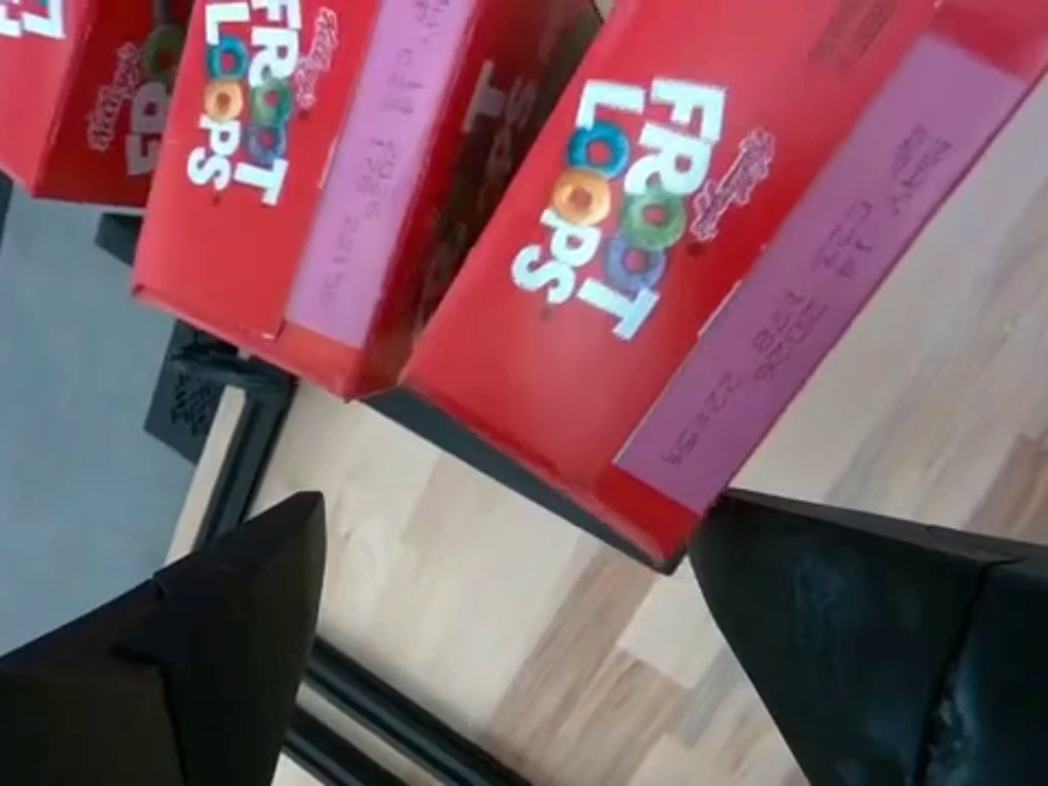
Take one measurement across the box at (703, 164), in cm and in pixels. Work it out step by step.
Physical size ≈ 4.1 cm
Opposite edges: (580, 70), (871, 293)
Apparent size = √((871 - 580)² + (293 - 70)²) = 367 px
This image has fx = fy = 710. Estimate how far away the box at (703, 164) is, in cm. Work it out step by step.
Depth = focal length × physical size / apparent size = 710 × 4.1 / 367 = 7.9 cm
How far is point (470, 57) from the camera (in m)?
0.09
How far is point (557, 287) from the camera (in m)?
0.09
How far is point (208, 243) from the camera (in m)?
0.10
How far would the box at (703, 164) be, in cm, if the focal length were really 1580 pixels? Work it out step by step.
Depth = focal length × physical size / apparent size = 1580 × 4.1 / 367 = 17.7 cm
